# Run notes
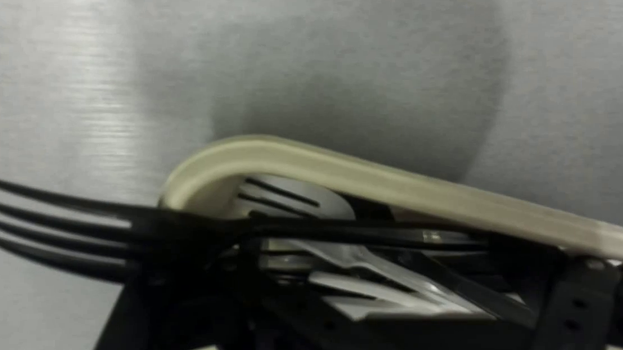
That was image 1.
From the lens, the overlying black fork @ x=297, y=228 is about fourteen centimetres away.
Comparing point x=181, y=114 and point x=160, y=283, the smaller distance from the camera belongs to point x=160, y=283.
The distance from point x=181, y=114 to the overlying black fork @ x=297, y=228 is six centimetres.
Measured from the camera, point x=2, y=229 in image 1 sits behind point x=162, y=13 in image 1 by four centimetres.
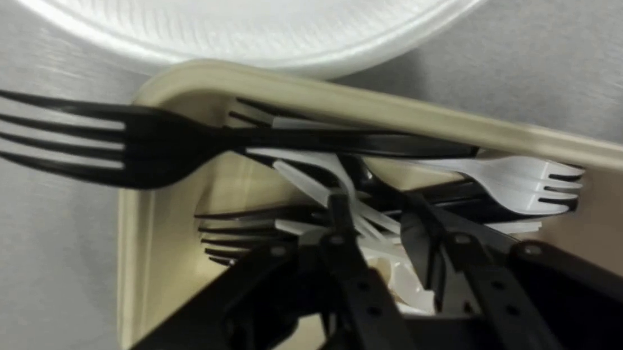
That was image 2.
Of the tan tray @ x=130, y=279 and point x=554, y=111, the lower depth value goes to the tan tray @ x=130, y=279.
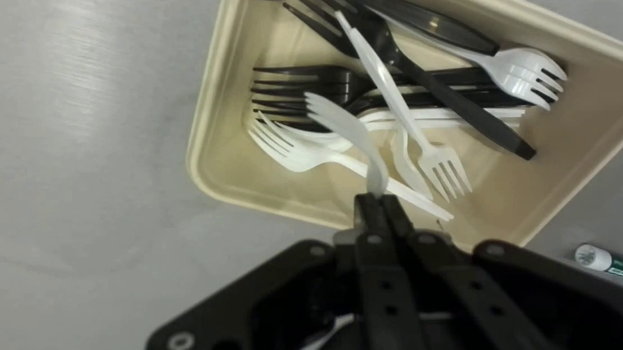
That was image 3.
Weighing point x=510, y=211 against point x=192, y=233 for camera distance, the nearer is point x=510, y=211.
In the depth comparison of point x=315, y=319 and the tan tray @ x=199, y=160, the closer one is point x=315, y=319.
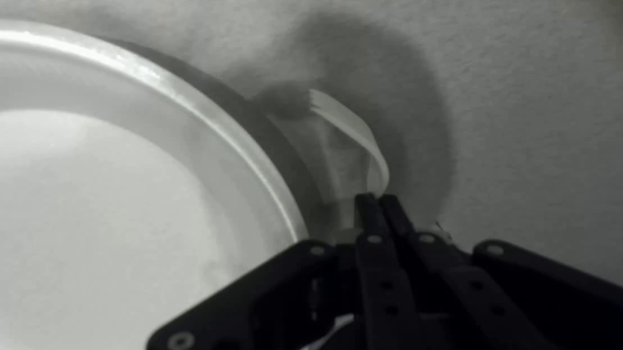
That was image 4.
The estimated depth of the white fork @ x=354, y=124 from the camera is seventeen centimetres.
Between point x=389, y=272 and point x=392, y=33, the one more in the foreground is point x=389, y=272.
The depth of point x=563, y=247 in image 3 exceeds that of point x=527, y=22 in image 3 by seventeen centimetres.
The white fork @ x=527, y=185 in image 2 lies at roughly nineteen centimetres from the camera.
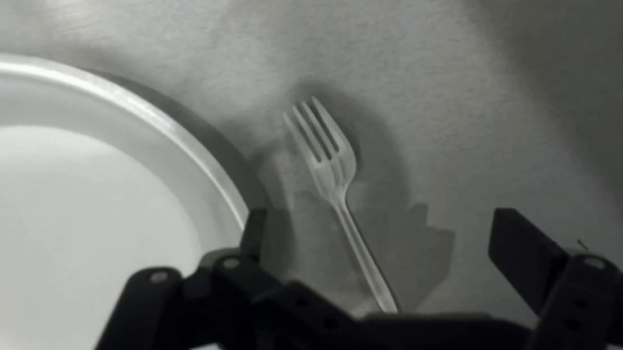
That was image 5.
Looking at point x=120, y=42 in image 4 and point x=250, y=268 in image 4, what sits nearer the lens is point x=120, y=42 in image 4.
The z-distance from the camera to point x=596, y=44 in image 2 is seventeen centimetres.
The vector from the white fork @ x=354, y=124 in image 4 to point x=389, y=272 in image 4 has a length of eight centimetres.
